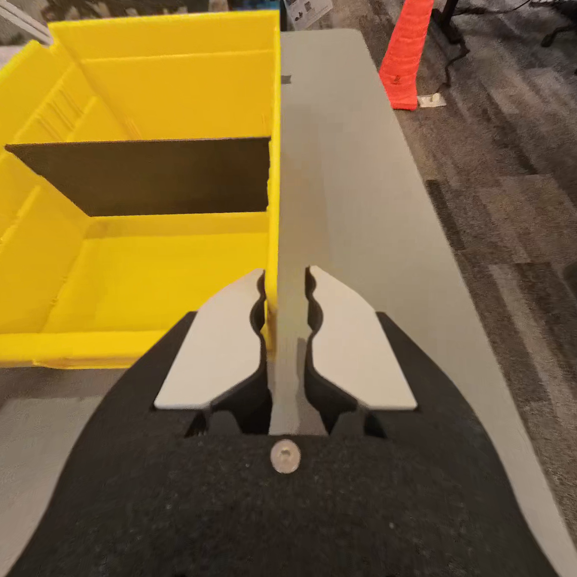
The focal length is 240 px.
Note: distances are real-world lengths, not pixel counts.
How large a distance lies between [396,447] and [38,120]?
324 millimetres

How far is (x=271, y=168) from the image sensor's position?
0.424 feet

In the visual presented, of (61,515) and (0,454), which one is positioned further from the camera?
(0,454)

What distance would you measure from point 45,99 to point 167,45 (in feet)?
0.39

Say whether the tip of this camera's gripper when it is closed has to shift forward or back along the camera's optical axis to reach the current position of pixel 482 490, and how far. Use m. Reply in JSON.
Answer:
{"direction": "back", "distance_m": 0.095}

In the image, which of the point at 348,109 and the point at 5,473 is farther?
the point at 348,109

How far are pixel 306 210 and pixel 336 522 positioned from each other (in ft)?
0.80

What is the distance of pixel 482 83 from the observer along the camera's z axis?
1.57 metres

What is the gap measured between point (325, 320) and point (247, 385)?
0.120 feet

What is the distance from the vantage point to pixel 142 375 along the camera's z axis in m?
0.07

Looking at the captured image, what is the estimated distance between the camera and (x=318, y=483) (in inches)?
1.79

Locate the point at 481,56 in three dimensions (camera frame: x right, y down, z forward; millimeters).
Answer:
(1372, -1643, 1717)

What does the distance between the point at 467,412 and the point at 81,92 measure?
0.39 meters

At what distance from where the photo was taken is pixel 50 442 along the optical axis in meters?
0.16

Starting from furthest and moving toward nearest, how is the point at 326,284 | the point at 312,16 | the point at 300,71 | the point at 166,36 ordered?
the point at 312,16
the point at 300,71
the point at 166,36
the point at 326,284

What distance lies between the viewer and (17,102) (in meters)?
0.19

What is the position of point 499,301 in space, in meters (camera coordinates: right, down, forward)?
(0.804, 0.051, 0.922)

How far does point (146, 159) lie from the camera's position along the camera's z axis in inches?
7.40

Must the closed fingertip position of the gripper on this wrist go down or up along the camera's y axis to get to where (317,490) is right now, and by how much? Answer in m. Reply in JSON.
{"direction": "down", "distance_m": 0.047}

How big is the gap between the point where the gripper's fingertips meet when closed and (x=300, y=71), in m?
0.40

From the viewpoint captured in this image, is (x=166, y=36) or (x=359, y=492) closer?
(x=359, y=492)

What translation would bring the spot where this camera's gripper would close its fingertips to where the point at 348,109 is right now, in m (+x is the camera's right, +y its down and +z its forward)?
(0.083, -0.234, 0.186)

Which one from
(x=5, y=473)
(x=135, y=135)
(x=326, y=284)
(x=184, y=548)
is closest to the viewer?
(x=184, y=548)

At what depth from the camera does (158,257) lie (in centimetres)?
22.5

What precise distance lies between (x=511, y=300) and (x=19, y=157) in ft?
4.25

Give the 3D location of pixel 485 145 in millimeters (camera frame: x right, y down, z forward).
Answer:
(1065, -773, 1307)

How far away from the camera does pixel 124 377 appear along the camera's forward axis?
0.07 metres
